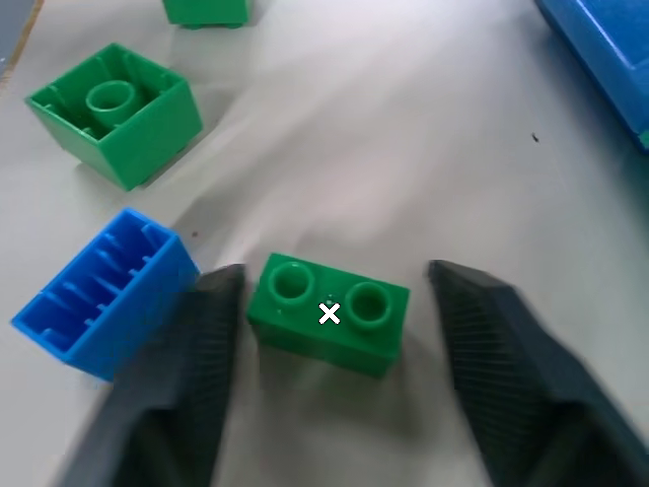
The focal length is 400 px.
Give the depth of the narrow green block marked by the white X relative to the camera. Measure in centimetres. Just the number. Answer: 8.5
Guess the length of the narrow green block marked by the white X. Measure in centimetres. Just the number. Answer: 3.3
